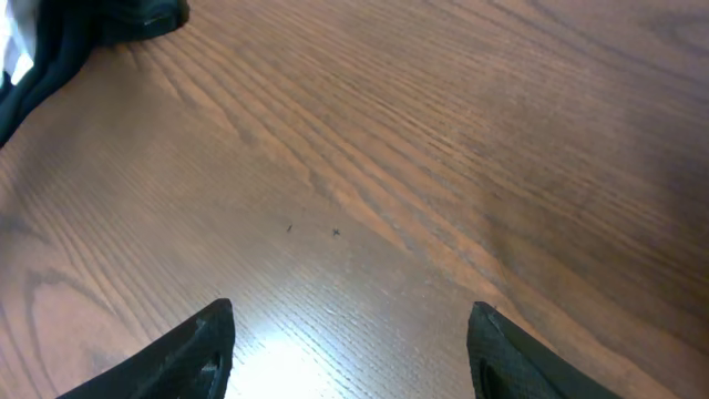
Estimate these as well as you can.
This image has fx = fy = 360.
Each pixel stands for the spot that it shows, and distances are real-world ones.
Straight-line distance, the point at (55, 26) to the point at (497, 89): 18.4 inches.
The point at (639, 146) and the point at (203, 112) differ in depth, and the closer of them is the point at (639, 146).
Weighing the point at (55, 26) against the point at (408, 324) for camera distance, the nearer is the point at (408, 324).
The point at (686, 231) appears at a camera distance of 8.7 inches.
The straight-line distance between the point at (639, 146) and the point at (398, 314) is 7.8 inches.
